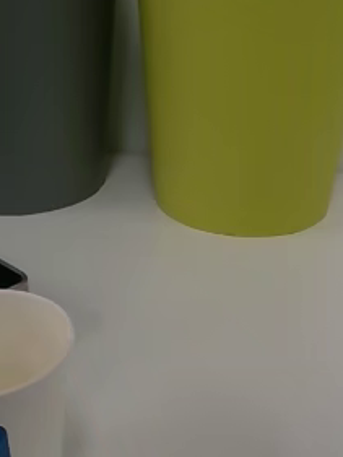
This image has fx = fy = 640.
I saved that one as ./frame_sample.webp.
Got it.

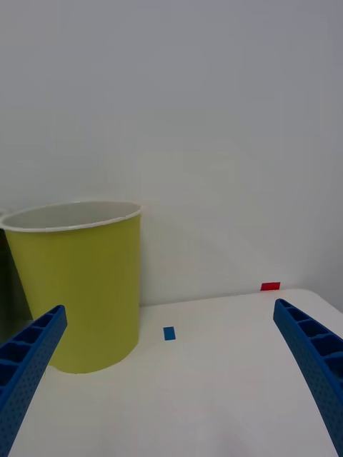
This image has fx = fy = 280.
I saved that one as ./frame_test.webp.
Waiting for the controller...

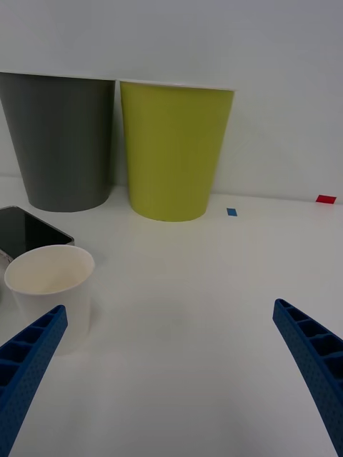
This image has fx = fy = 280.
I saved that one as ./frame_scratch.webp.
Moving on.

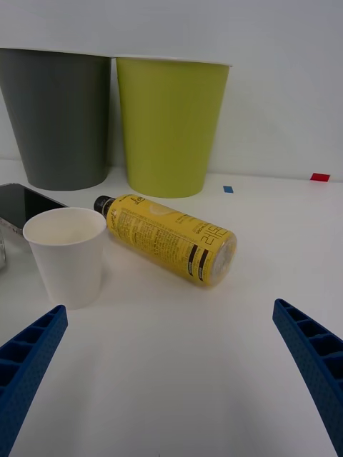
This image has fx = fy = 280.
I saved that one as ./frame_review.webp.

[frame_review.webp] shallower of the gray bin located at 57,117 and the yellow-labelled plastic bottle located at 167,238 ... the yellow-labelled plastic bottle
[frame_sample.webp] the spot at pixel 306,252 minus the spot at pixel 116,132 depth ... -17.6 centimeters
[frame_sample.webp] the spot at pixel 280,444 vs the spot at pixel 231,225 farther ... the spot at pixel 231,225
